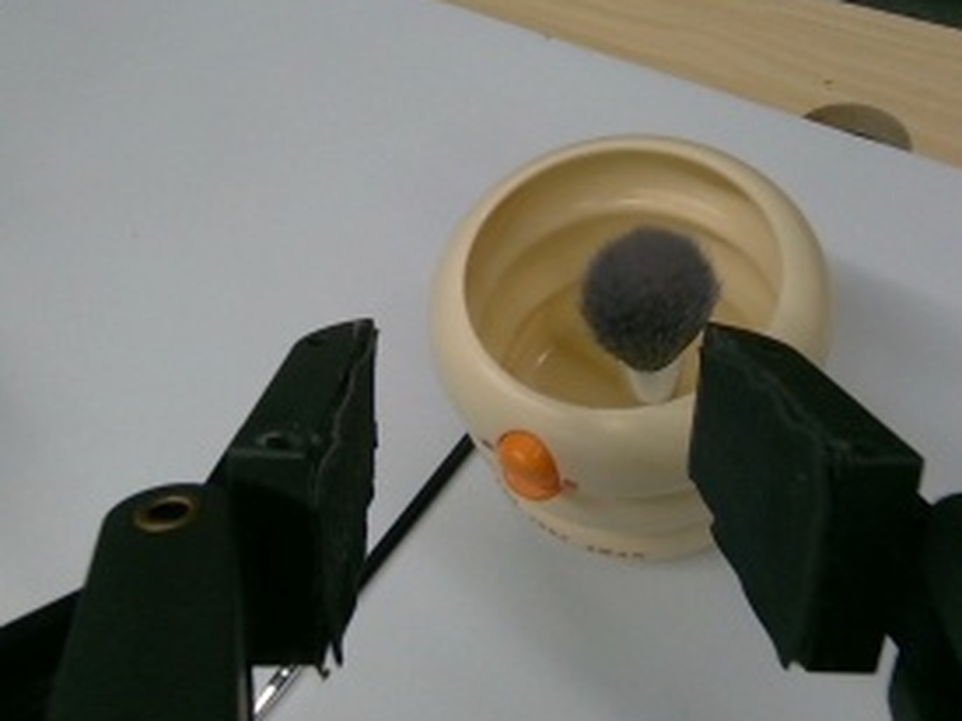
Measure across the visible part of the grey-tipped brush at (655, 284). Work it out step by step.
Real span ≈ 2.3 cm
Opposite edges: (603, 348), (692, 240)
Span in pixels = √((692 − 603)² + (348 − 240)²) = 140 px
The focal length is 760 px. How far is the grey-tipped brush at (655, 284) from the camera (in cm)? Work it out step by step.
Depth = focal length × real span ÷ span in pixels = 760 × 2.3 ÷ 140 = 12.5 cm
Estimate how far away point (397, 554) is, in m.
0.265
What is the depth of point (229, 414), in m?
0.312
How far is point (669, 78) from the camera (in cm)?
34.7
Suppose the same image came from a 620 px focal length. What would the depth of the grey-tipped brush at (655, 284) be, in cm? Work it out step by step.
Depth = focal length × real span ÷ span in pixels = 620 × 2.3 ÷ 140 = 10.2 cm
